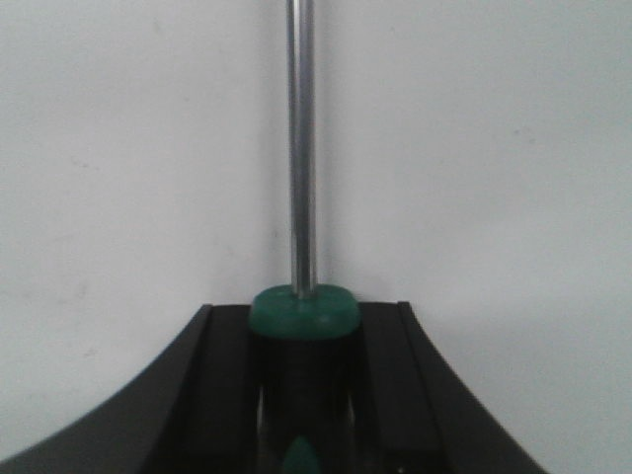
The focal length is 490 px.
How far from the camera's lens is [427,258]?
0.126 metres

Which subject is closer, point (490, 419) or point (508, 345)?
point (490, 419)

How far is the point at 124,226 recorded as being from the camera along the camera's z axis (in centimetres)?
12.5

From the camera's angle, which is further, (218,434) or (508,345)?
(508,345)

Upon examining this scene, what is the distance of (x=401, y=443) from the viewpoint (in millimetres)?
68

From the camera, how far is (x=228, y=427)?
74 mm

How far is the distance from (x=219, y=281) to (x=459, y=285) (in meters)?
0.062

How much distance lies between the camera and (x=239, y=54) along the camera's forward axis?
0.118m

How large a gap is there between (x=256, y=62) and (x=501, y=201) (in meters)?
0.070

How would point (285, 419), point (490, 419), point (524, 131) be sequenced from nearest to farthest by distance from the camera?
point (490, 419) < point (285, 419) < point (524, 131)

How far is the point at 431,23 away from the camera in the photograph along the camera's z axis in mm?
117

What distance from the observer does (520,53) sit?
11.7 centimetres

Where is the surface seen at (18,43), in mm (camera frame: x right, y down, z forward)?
(-69, -41, 118)

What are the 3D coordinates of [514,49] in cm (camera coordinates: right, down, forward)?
(5.0, -3.9, 11.7)

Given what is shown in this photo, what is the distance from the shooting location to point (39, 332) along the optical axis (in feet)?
0.423

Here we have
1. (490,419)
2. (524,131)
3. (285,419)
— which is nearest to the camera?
(490,419)

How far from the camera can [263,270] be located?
0.414 feet

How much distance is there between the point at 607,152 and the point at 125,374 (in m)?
0.135

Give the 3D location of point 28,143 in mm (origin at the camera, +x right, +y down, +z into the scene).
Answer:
(-69, -17, 122)

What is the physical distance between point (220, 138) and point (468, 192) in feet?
0.208

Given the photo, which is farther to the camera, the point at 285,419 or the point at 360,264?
the point at 360,264

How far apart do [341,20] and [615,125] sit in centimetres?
7.1
